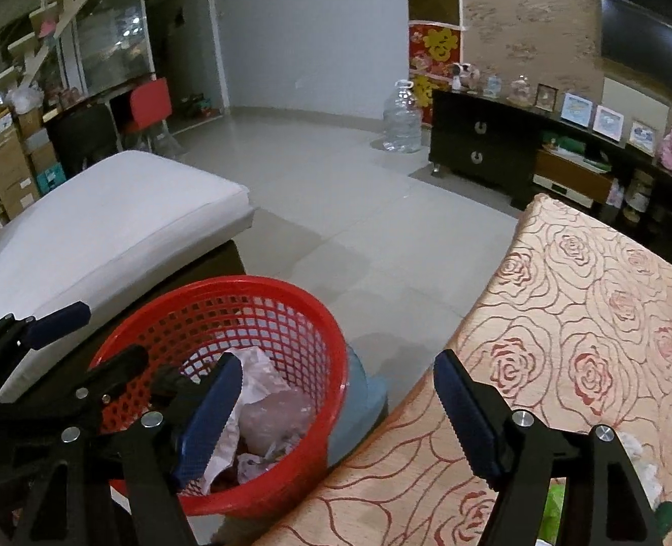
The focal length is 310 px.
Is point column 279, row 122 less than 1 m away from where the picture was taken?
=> No
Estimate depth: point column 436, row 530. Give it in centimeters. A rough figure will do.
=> The camera is 15 cm from point column 436, row 530.
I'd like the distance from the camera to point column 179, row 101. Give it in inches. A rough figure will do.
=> Looks like 137 in.
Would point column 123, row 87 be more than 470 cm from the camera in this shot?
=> No
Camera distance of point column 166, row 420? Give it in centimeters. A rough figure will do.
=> Around 7 cm.
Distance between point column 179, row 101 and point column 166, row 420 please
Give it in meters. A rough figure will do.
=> Estimated: 4.68 m.
